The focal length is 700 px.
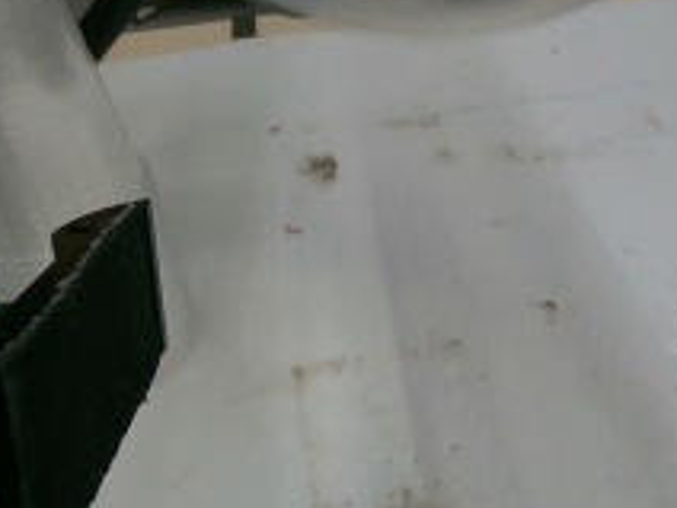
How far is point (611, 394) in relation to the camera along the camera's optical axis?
284 mm

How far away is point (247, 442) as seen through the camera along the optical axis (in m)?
0.28

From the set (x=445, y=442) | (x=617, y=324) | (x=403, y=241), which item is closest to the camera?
(x=445, y=442)

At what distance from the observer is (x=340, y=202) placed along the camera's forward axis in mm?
382

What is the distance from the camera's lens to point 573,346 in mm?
302

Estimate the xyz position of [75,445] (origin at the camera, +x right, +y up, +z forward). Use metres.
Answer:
(-0.029, -0.021, 0.078)

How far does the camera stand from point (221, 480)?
269 millimetres

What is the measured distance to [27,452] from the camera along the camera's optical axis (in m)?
0.07

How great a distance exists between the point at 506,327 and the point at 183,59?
33.3 cm

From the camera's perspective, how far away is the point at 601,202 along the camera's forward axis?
367 mm

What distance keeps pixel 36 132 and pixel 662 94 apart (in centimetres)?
38.3

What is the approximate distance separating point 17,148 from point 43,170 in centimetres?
1.1

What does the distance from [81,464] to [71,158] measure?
0.559 ft

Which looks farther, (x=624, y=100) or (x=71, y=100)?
(x=624, y=100)

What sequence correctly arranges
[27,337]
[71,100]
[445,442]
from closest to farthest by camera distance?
[27,337] → [71,100] → [445,442]

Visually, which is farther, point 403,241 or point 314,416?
point 403,241

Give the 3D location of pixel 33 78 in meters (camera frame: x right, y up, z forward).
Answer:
(-0.094, 0.054, 0.212)

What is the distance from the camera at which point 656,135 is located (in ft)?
1.34

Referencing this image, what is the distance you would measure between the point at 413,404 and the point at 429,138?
18.8cm

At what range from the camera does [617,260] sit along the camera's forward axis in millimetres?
336

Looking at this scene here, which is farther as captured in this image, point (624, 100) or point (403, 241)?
point (624, 100)

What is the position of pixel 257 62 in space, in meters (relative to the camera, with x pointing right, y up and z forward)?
(-0.060, 0.141, 0.505)

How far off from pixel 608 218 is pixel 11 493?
0.34 meters
